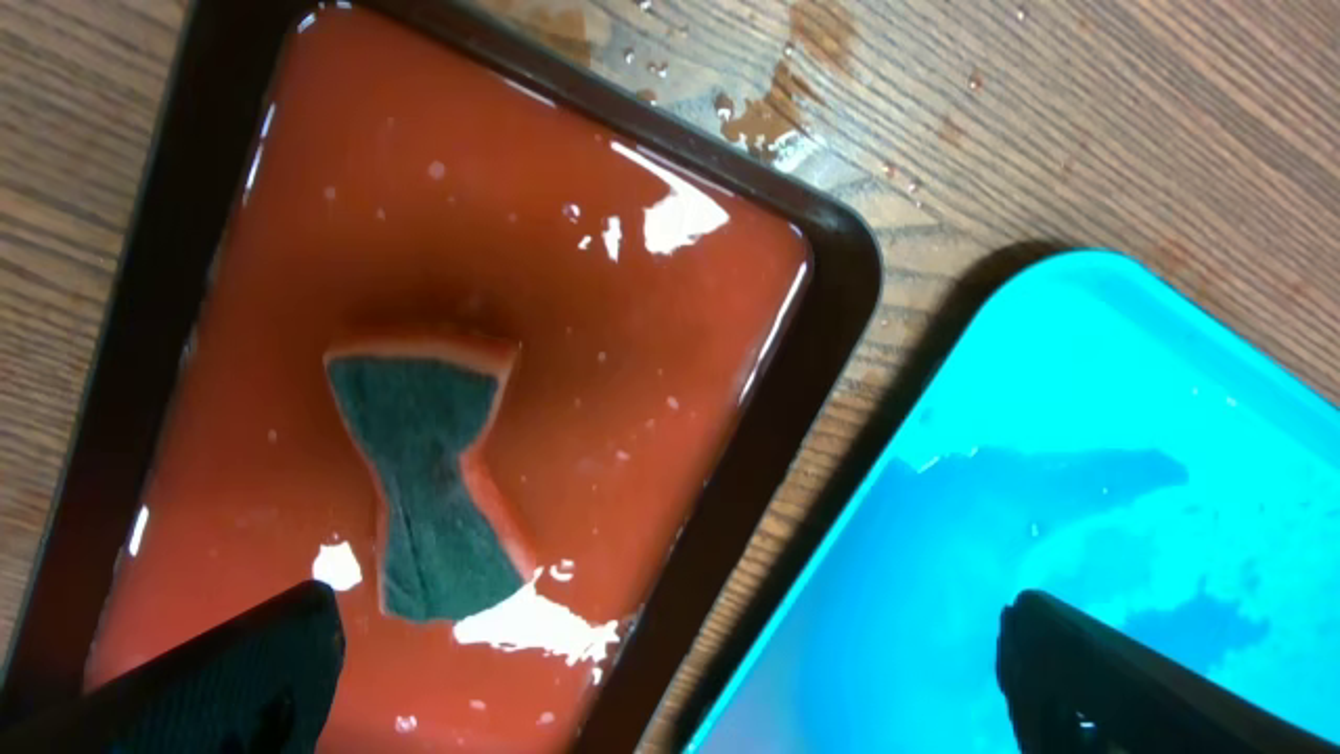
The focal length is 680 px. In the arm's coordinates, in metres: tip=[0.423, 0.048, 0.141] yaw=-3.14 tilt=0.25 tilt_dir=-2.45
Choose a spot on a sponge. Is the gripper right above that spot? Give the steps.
Sponge: at (415, 380)
Going straight down, the gripper lands at: (586, 357)
Error right in the image: about -0.050 m
Error up in the image: about 0.003 m
Image right, in the arm's axes = (cos(yaw), sin(yaw)) = (cos(-3.14), sin(-3.14)) = (-1.000, -0.002)
Image up, in the arm's axes = (-sin(yaw), cos(yaw)) = (0.002, -1.000)
Move = error right * image right + error up * image up = -0.050 * (-1.000, -0.002) + 0.003 * (0.002, -1.000) = (0.050, -0.003) m
Target = tip + move = (0.423, 0.048) + (0.050, -0.003) = (0.473, 0.045) m
Distance to move = sqrt(0.050^2 + (-0.003)^2) = 0.050 m
Lined up (within 0.02 m)? 0.050 >= 0.02, so no
